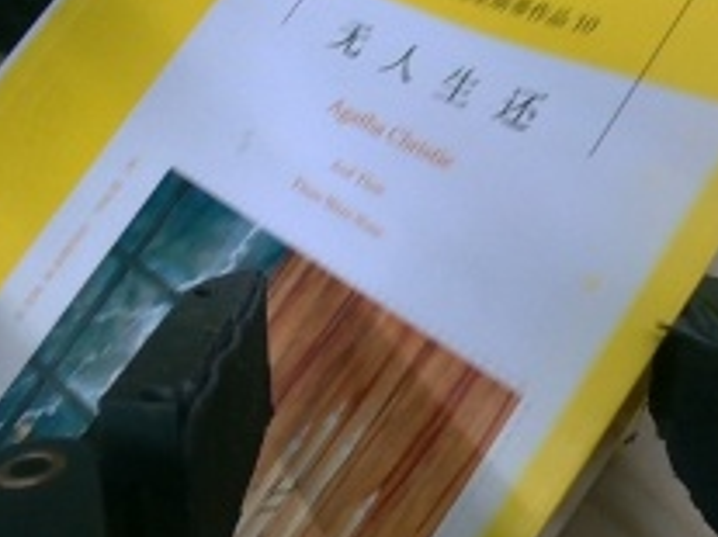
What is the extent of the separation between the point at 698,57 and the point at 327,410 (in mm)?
85

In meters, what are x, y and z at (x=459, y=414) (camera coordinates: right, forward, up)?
(0.016, 0.118, -0.023)

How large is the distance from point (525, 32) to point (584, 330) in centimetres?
5.6

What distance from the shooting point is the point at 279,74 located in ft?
0.492

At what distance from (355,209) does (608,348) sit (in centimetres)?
5.3

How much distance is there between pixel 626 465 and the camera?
0.121m

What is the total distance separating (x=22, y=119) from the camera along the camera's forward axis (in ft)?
0.548

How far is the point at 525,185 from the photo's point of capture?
0.125m

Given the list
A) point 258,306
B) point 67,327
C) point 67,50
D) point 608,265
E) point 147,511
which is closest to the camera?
point 147,511

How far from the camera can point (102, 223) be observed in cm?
15.3

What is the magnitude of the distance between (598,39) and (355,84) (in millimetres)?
45

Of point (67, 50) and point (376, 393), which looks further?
point (67, 50)

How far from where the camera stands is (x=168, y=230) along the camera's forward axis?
0.484ft

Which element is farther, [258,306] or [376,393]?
[376,393]

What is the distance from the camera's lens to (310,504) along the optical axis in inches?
4.83

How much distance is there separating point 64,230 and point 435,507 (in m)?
0.093

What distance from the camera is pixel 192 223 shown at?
5.76 inches

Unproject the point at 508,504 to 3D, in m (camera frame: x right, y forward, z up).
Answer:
(0.022, 0.111, -0.035)

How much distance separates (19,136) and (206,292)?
0.096 meters

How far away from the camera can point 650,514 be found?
0.118 meters

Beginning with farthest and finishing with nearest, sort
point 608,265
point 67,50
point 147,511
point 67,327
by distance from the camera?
point 67,50
point 67,327
point 608,265
point 147,511

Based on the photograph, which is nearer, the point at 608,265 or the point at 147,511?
the point at 147,511

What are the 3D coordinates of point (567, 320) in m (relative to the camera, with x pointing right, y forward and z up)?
(0.032, 0.115, -0.008)
